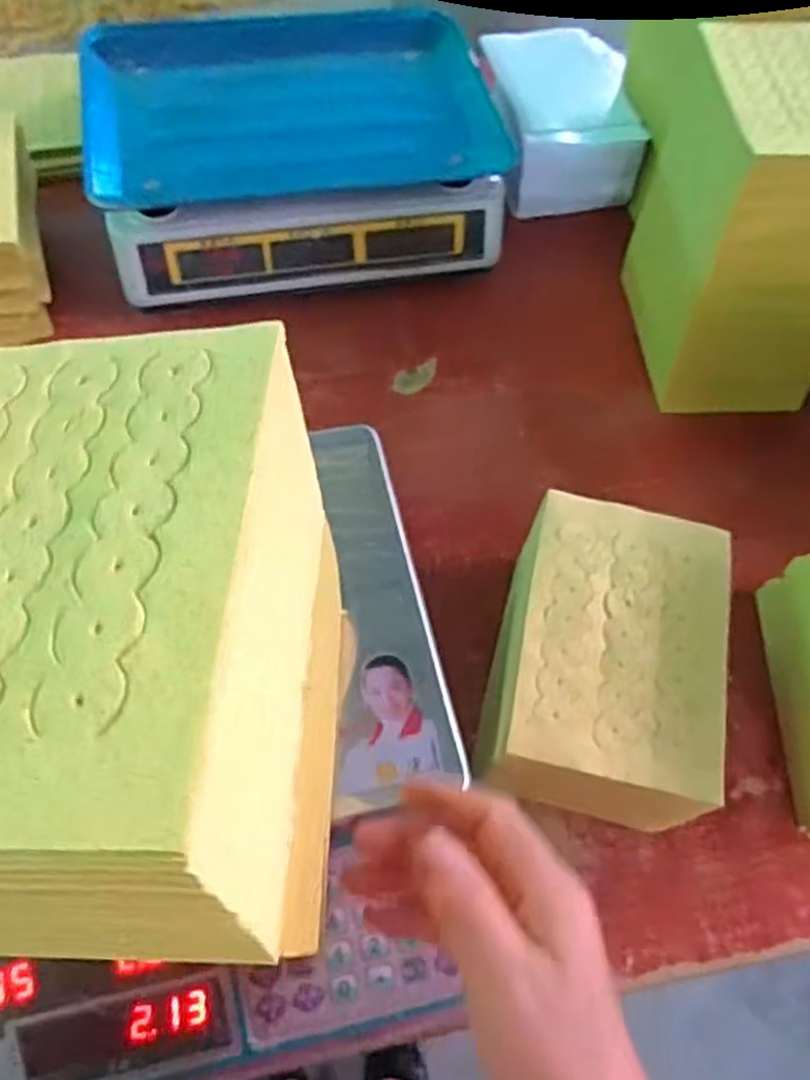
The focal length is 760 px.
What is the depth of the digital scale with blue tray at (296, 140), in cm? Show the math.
Endpoints: (82, 175), (516, 145)
True size ≈ 38.2 cm
Size in the image = √((516 - 82)² + (175 - 145)²) = 435 px
Distance from the camera = focal length · true size / size in the image = 760 · 38.2 / 435 = 66.7 cm
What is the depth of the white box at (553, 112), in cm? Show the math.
Endpoints: (552, 28), (587, 212)
True size ≈ 18.1 cm
Size in the image = √((587 - 552)² + (212 - 28)²) = 187 px
Distance from the camera = focal length · true size / size in the image = 760 · 18.1 / 187 = 73.6 cm
